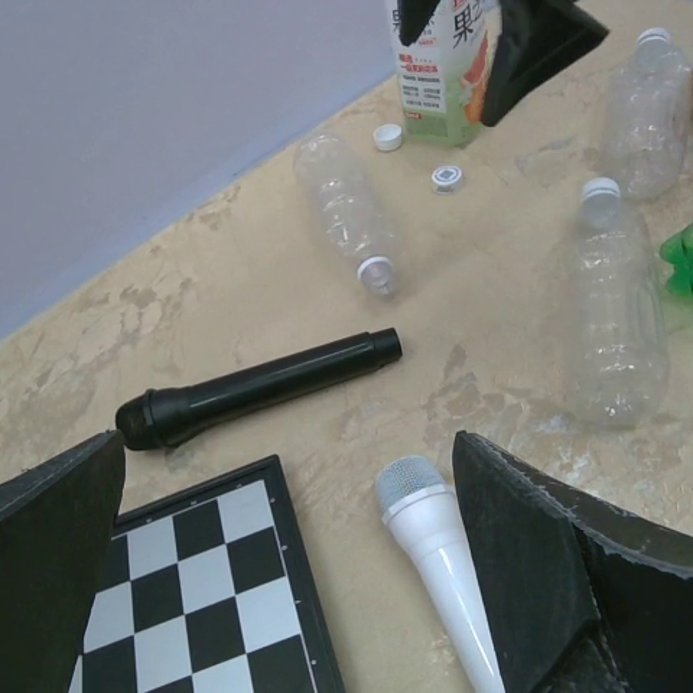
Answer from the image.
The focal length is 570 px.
fingertip approach distance the white microphone at pixel column 419, row 506: 7.3 centimetres.
the white microphone at pixel column 419, row 506 side relative to gripper (left/right): Right.
remaining stroke from the gripper tips to the bottle at pixel column 618, row 360: 18.0 centimetres.
required lateral move for the bottle at pixel column 618, row 360: Right.
